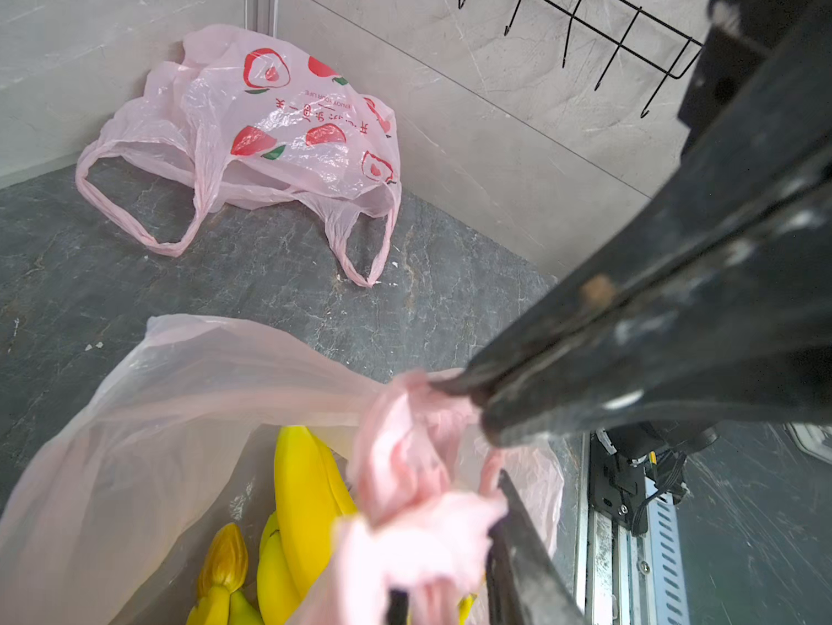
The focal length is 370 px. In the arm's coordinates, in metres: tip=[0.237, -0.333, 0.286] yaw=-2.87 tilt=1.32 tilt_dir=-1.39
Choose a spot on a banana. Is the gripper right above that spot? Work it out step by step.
Banana: pixel (305, 498)
Where the gripper would land: below the image
Gap right in the image ≈ -0.037 m
Gap up in the image ≈ 0.053 m
Image right, in the arm's axes = (cos(yaw), sin(yaw)) = (cos(-2.87), sin(-2.87)) = (-0.963, -0.268)
Image up, in the arm's axes = (-sin(yaw), cos(yaw)) = (0.268, -0.963)
Move = gap right × image right + gap up × image up = -0.037 × (-0.963, -0.268) + 0.053 × (0.268, -0.963) = (0.050, -0.041) m
Target = tip + move = (0.237, -0.333) + (0.050, -0.041) = (0.287, -0.374) m
Length of the move = √(0.050² + (-0.041)²) = 0.065 m
Lined up (within 0.02 m)? 0.065 ≥ 0.02, so no
